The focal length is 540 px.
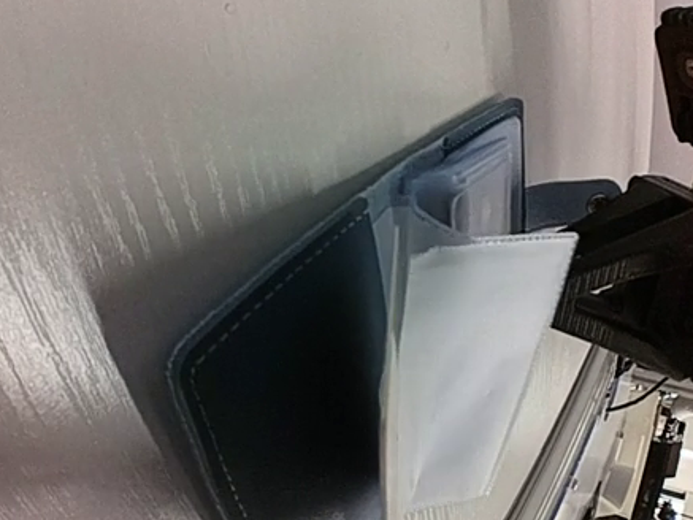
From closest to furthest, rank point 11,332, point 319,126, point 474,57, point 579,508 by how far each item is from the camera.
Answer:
point 11,332
point 319,126
point 474,57
point 579,508

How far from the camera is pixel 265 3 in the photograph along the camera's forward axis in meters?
0.090

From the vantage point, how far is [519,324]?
0.125m

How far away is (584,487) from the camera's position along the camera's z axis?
574mm

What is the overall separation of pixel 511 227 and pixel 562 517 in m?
0.400

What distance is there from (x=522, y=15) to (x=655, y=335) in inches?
5.27

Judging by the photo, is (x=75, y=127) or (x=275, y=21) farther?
(x=275, y=21)

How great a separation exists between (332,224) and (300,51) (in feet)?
0.118

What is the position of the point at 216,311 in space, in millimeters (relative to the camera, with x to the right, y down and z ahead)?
(-23, 9, 94)

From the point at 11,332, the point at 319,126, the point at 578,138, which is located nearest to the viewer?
the point at 11,332

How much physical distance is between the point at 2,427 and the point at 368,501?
4.23 inches

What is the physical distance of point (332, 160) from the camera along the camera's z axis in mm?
114

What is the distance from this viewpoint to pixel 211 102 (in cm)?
8.6

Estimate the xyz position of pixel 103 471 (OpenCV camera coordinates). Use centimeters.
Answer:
(-4.0, 3.4, 7.8)

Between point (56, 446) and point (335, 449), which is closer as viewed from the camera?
point (56, 446)

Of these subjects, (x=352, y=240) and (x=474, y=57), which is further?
(x=474, y=57)

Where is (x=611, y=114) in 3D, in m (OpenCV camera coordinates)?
(0.195, -0.110, 0.360)

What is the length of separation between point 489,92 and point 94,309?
144mm

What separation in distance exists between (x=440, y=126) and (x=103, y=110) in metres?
0.101

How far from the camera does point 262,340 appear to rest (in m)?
0.101

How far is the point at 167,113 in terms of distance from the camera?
7.9 cm

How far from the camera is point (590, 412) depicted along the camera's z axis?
452 millimetres

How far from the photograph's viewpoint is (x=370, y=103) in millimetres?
121
